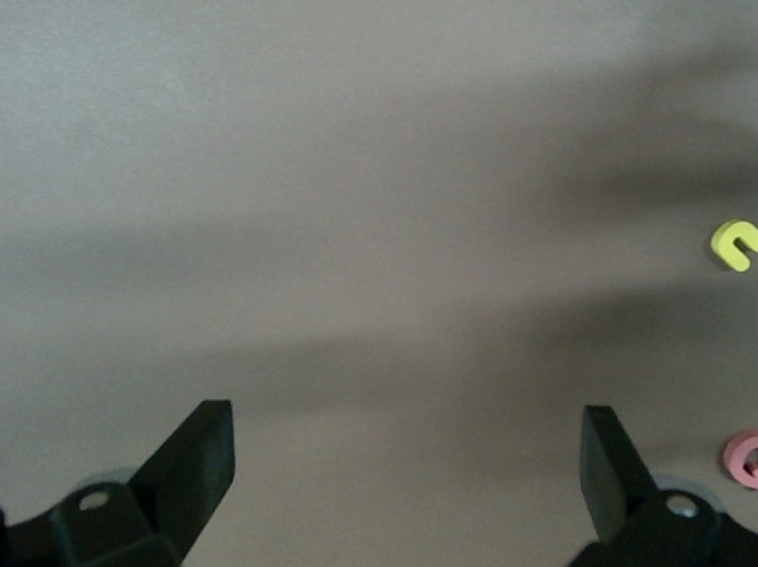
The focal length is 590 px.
How far left or right of the fingertips is the yellow letter at x=731, y=243?
Right by 162 millimetres.

Camera-to-yellow letter at x=731, y=243 range?
314 millimetres.

What's the sideways correction so the jaws line up with the red letter at x=757, y=461?
Right by 191 millimetres.

If we only count the gripper's forward direction, how far is the red letter at x=757, y=461 from the fingertips?
168 millimetres.

how far is the yellow letter at x=731, y=243 off the gripper line vertically in the hand cam
Up by 32 millimetres.

